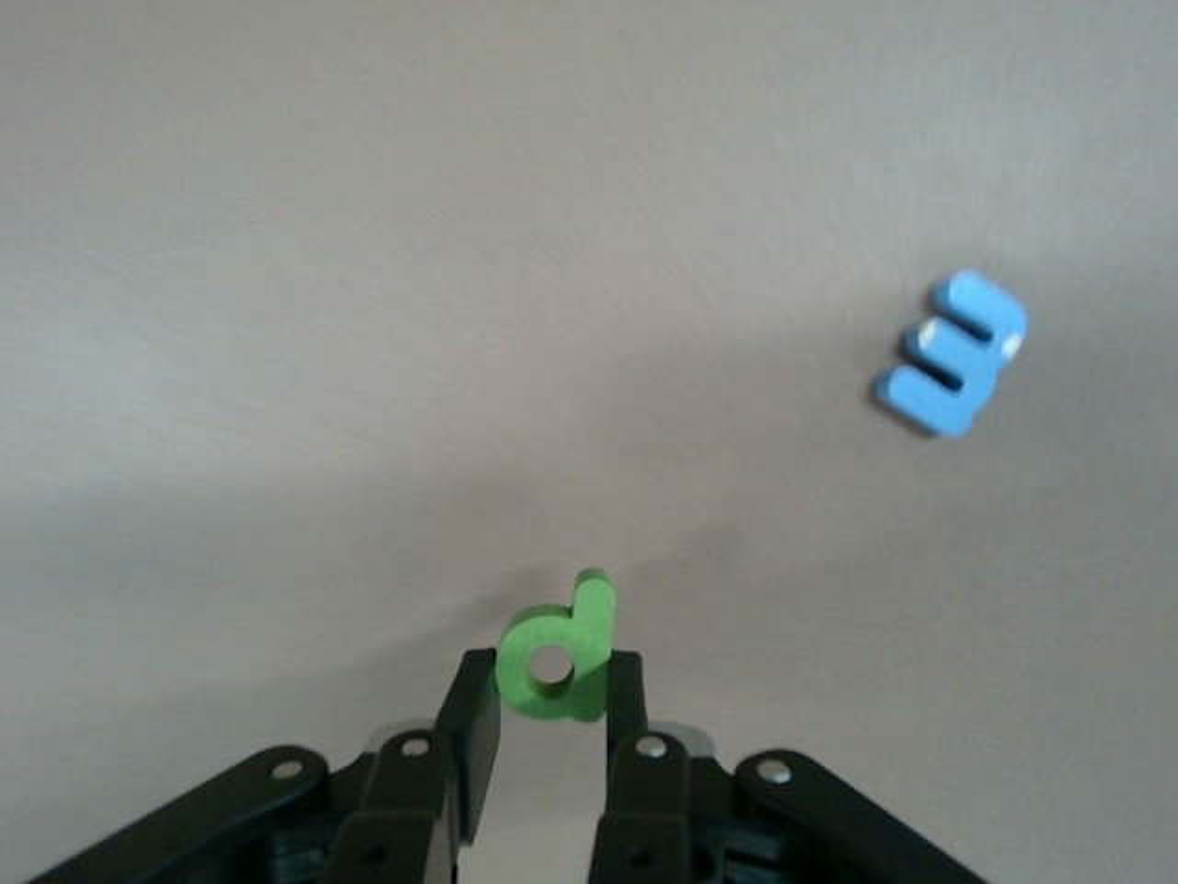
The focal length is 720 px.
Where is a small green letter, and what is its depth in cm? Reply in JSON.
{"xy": [582, 627], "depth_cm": 14.8}
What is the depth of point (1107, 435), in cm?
18.8
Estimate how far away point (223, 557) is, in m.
0.191
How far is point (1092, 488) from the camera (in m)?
0.190
